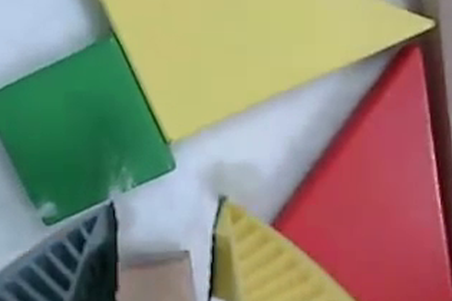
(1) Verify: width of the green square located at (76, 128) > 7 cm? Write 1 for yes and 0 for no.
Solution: 0
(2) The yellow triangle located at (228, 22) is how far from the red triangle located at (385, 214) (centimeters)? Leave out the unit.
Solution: 6.0
